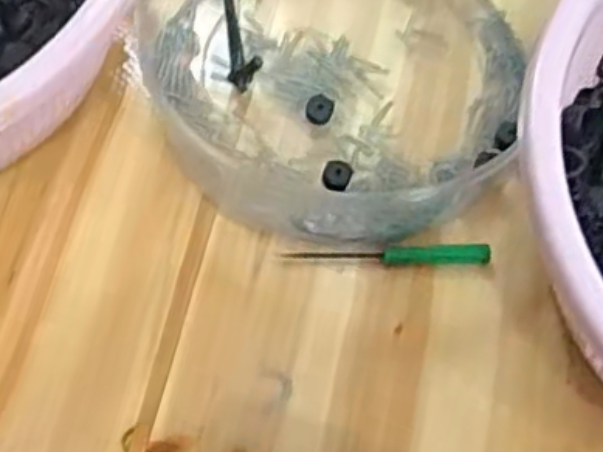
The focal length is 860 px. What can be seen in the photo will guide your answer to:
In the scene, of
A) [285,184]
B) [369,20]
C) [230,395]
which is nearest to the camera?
[230,395]

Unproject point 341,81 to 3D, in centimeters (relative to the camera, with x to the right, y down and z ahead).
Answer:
(2.1, -7.4, 44.3)

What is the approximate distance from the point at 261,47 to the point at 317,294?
5.42 inches

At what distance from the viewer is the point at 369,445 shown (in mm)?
370

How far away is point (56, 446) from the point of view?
1.199 ft

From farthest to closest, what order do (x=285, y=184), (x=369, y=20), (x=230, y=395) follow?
(x=369, y=20) → (x=285, y=184) → (x=230, y=395)

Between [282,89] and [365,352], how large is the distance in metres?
0.142

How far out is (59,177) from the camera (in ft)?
1.373

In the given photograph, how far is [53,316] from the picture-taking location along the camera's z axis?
0.389 meters

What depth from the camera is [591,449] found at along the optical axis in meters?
0.373

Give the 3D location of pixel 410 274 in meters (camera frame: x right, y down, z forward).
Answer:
(0.051, 0.023, 0.404)

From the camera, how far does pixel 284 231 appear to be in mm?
410

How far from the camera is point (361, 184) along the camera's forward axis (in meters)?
0.417

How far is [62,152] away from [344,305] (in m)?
0.158

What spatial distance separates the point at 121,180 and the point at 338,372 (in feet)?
0.461

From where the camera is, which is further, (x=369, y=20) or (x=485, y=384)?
(x=369, y=20)

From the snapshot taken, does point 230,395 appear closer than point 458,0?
Yes

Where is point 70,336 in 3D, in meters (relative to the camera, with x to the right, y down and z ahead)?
(-0.103, 0.050, 0.386)

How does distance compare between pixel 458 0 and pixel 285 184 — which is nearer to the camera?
pixel 285 184

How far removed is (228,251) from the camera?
0.406 meters

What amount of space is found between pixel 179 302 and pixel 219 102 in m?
0.107

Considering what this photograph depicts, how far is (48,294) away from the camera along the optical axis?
0.394m

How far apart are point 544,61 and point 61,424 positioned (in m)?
0.249
